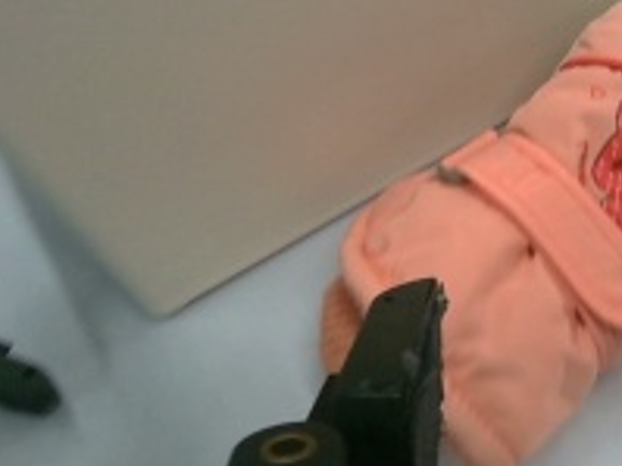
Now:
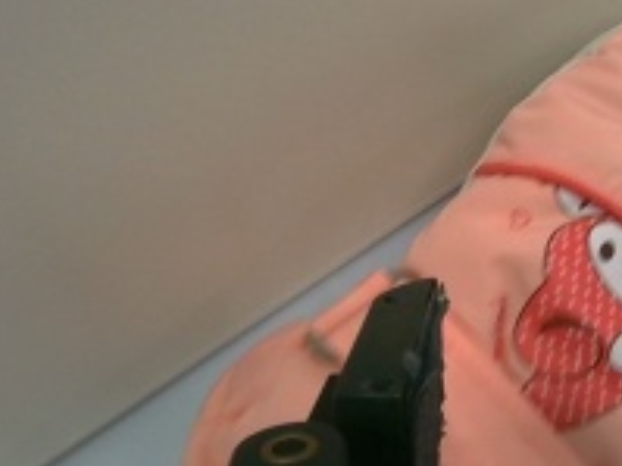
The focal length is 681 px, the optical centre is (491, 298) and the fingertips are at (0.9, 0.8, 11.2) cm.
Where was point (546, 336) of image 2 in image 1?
[616, 172]
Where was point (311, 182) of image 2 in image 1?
[433, 73]
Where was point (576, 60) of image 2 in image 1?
out of view
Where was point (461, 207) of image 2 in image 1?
[552, 87]
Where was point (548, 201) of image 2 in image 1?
[618, 81]
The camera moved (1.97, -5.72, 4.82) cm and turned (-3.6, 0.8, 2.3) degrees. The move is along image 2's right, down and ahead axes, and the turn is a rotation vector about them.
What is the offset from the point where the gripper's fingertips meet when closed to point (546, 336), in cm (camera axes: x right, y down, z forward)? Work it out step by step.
Match in image 1: (616, 172)
Lens distortion: small
Without the rotation = (616, 172) rotated by (3.6, -0.8, -2.3) degrees = (602, 123)
Disparity in y = 123 − 336 = -213 px
Pixels from centre = 123 − 298 = -175 px
Depth = (focal length × move down − pixels from centre × move ahead) / disparity = (681 × (-5.72) − (-175) × 4.82) / (-213) = (-3895.32 − (-843.5)) / (-213) = -3051.82 / (-213) = 14.3 cm
Right of the camera = (x − centre x) × depth / focal length = (546 − 491) × 14.3 / 681 = 1.2 cm
Down from the camera = (y − centre y) × depth / focal length = (336 − 298) × 14.3 / 681 = 0.8 cm
From the fingertips = (right, down, depth) − fingertips = (1.2, 0.8, 14.3) − (0.9, 0.8, 11.2) = (0.3, 0.0, 3.1) cm
Between the fingers? no
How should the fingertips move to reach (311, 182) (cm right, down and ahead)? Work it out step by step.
Match in image 1: (433, 73)
Lens distortion: small
Without the rotation = (433, 73) rotated by (3.6, -0.8, -2.3) degrees = (412, 27)
Disparity in y = 27 − 182 = -155 px
Pixels from centre = 27 − 298 = -271 px
Depth = (focal length × move down − pixels from centre × move ahead) / disparity = (681 × (-5.72) − (-271) × 4.82) / (-155) = (-3895.32 − (-1306.22)) / (-155) = -2589.1 / (-155) = 16.7 cm
Right of the camera = (x − centre x) × depth / focal length = (311 − 491) × 16.7 / 681 = -4.4 cm
Down from the camera = (y − centre y) × depth / focal length = (182 − 298) × 16.7 / 681 = -2.8 cm
From the fingertips = (right, down, depth) − fingertips = (-4.4, -2.8, 16.7) − (0.9, 0.8, 11.2) = (-5.3, -3.6, 5.5) cm
Between the fingers? no
